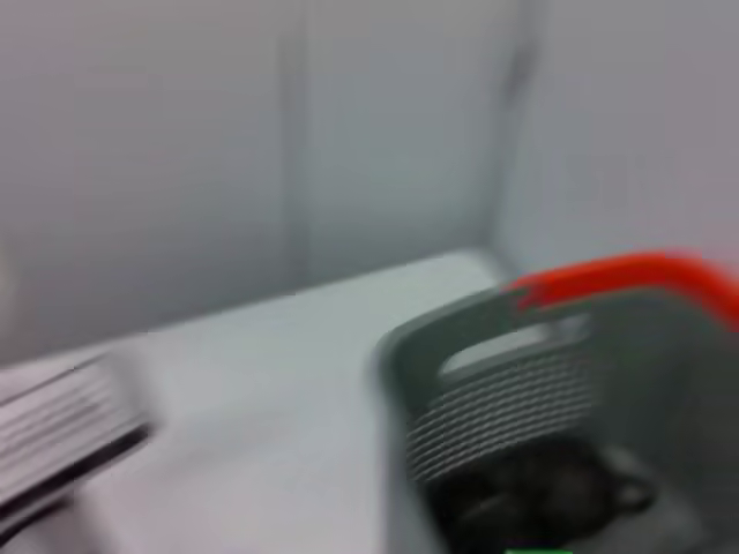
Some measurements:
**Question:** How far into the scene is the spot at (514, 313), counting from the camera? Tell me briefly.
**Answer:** The camera is 47.0 cm from the spot at (514, 313).

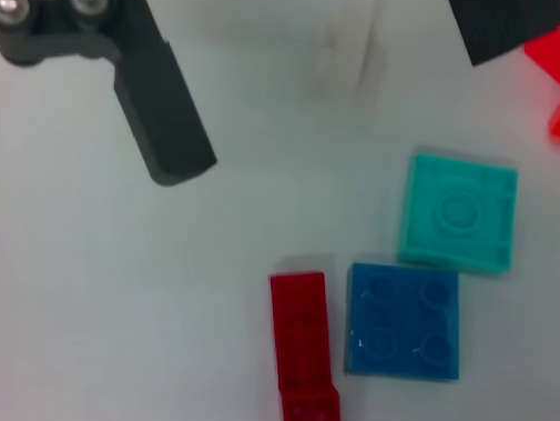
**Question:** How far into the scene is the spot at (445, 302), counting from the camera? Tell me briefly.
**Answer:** The camera is 19.5 cm from the spot at (445, 302).

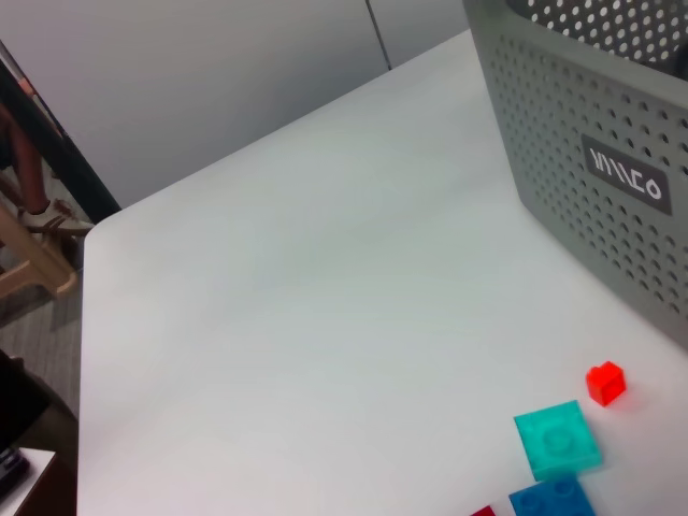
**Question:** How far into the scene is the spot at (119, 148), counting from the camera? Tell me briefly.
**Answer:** The camera is 82.1 cm from the spot at (119, 148).

